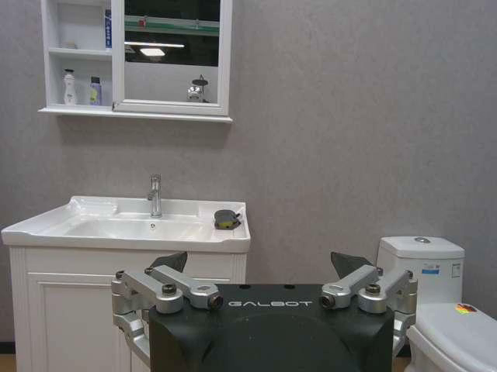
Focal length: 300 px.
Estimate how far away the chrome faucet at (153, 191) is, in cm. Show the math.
Physical span ~ 19.6 cm
Edges: (153, 174), (155, 217)
Apparent span = sqrt((155 - 153)**2 + (217 - 174)**2) = 43 px
Distance = focal length * physical span / apparent span = 300 * 19.6 / 43 = 136.7 cm
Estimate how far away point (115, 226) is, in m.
1.309
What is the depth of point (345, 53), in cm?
137.7
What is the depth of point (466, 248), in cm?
153.9
